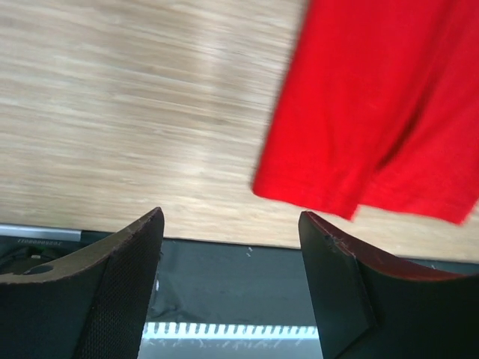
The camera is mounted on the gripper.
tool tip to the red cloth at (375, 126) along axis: 4.7 inches
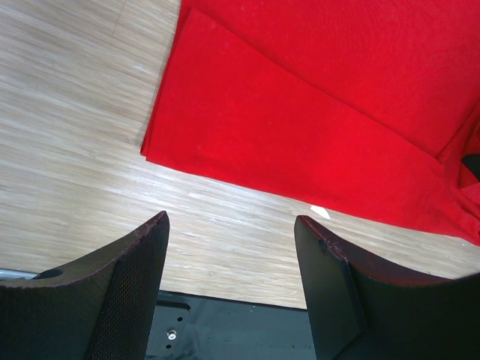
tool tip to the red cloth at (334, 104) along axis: 7.4 inches
